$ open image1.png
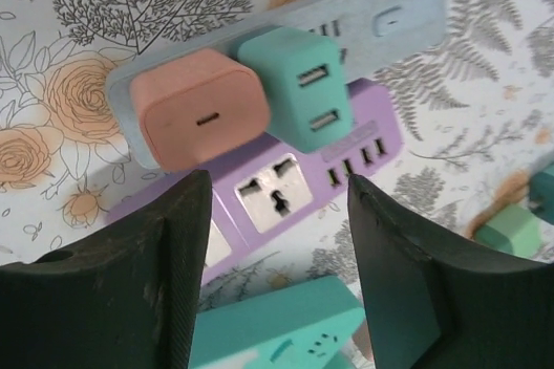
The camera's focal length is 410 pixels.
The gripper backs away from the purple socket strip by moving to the left.
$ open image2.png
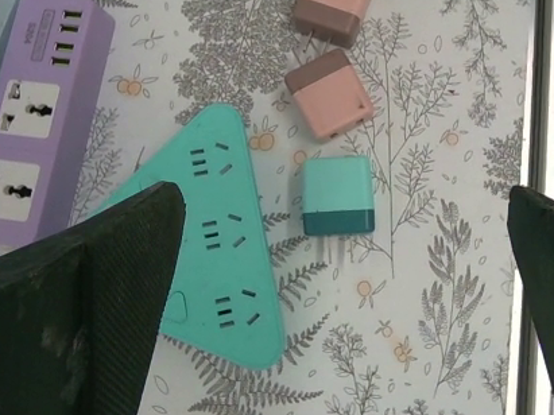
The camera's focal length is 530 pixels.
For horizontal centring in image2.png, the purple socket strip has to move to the right.
